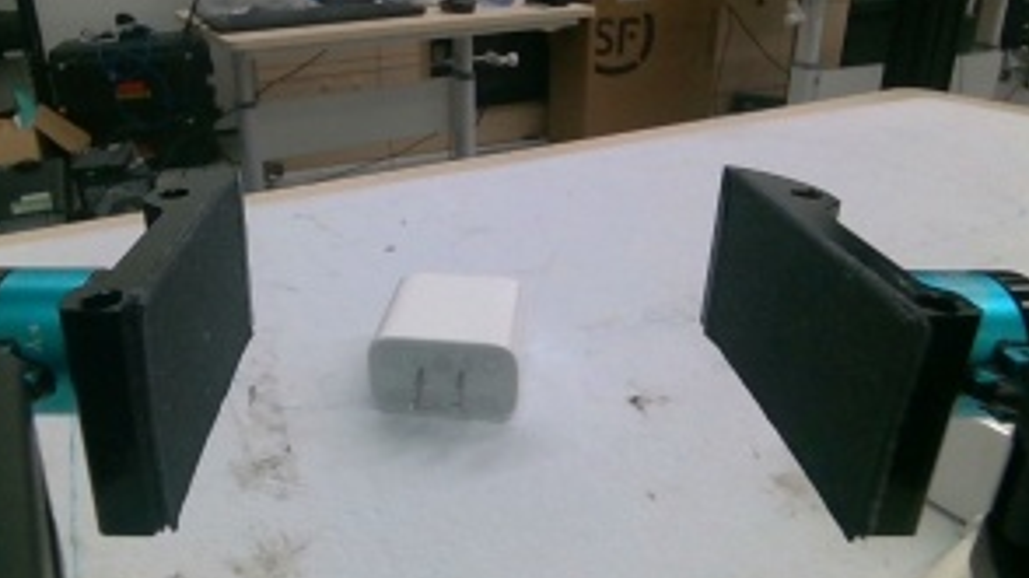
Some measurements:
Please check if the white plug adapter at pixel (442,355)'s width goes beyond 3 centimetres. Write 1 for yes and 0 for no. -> 1
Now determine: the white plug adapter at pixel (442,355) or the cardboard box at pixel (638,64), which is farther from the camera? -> cardboard box
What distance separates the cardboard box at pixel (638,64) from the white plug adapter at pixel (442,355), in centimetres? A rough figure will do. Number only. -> 274
